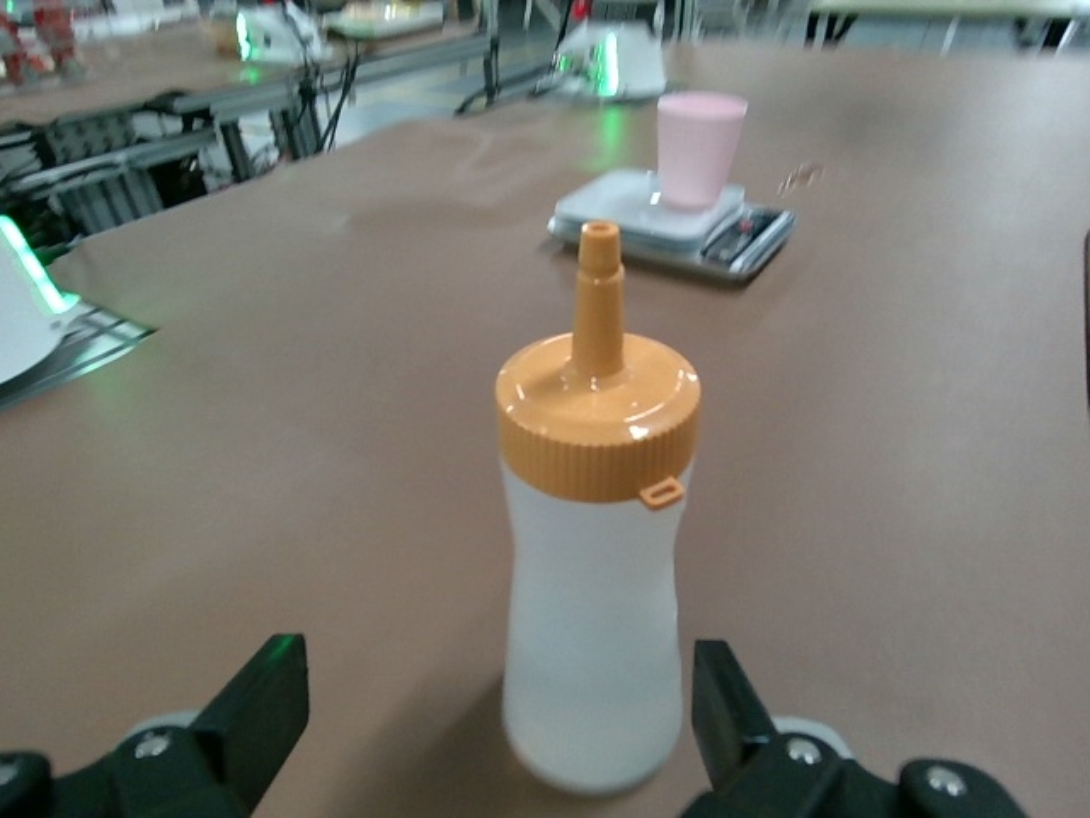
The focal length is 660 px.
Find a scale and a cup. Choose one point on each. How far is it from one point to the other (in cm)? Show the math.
Scale: pixel (724, 242), depth ≈ 57.5 cm
Cup: pixel (699, 120), depth ≈ 54.6 cm
Gap across the image ≈ 9.9 cm
Depth gap = 57.5 - 54.6 = 2.9 cm
Distance = √(gap across the image² + depth gap²) = √(9.9² + 2.9²) = 10.3 cm
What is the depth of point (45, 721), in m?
0.266
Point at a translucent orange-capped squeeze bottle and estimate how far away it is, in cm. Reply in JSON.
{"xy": [600, 401], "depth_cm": 15.8}
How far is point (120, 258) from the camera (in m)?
0.646
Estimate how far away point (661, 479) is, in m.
0.160
